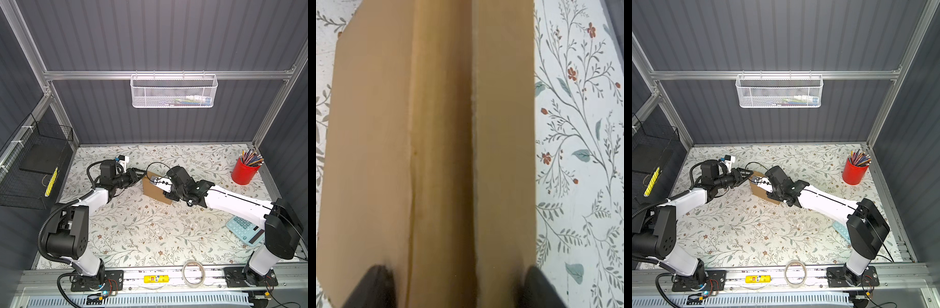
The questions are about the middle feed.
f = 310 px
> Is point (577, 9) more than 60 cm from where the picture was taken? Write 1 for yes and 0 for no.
0
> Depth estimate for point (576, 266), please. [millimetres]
I'd say 367 mm.
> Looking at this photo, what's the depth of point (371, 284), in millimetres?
Estimated at 89 mm.
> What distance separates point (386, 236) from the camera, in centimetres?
11.0 cm, roughly.
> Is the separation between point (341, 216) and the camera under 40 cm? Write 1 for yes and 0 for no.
1
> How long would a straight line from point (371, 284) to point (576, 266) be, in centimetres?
Roughly 32.1 cm.
